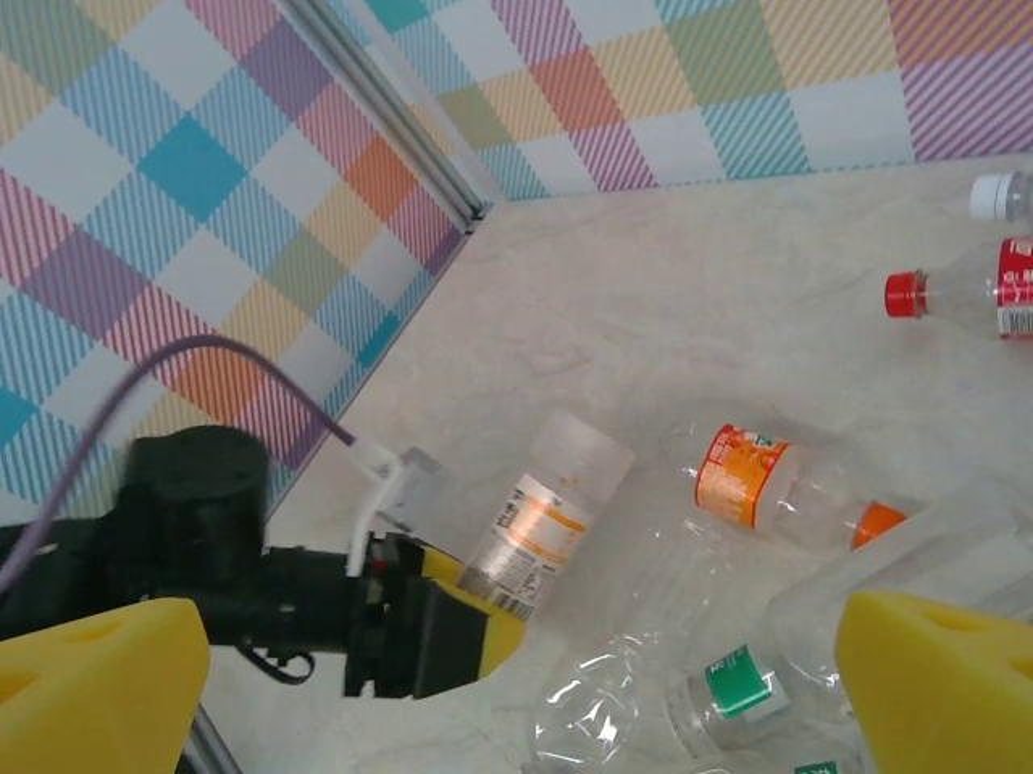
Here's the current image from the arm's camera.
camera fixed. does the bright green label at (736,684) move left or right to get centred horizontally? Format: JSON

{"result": "left"}

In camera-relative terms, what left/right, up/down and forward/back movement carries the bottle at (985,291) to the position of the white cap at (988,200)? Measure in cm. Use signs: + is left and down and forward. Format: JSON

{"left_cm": -3.3, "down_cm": -6.6, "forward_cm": 4.1}

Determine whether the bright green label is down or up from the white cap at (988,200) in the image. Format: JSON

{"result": "down"}

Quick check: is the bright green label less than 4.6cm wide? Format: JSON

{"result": true}

